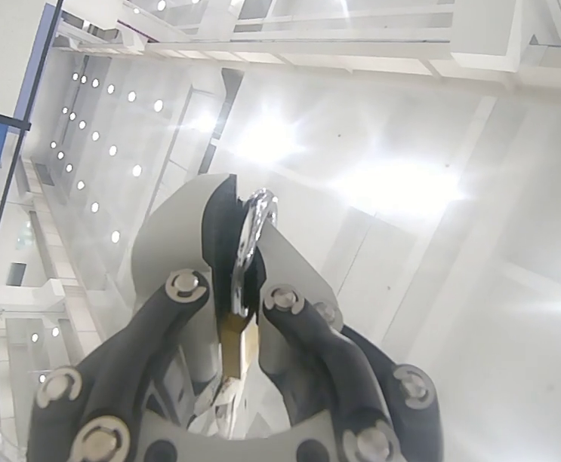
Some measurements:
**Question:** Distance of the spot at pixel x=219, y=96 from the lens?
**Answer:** The depth is 8810mm.

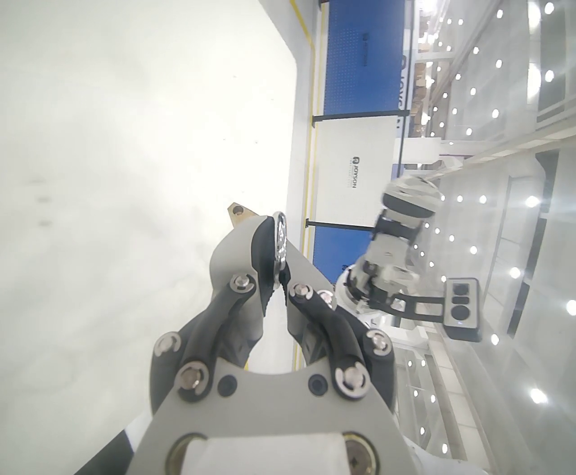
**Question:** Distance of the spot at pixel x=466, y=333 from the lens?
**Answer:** The depth is 222mm.

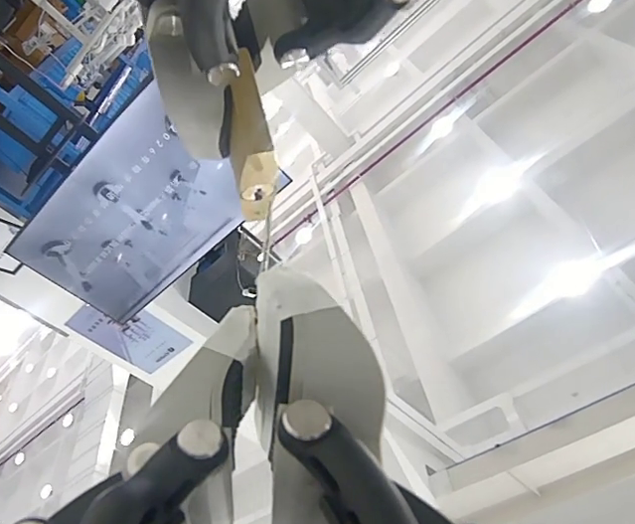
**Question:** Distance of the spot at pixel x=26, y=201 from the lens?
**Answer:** The depth is 2394mm.

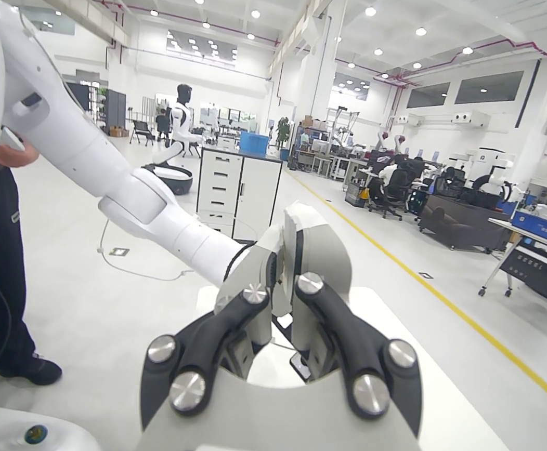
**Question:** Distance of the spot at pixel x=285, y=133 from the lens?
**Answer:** The depth is 6757mm.

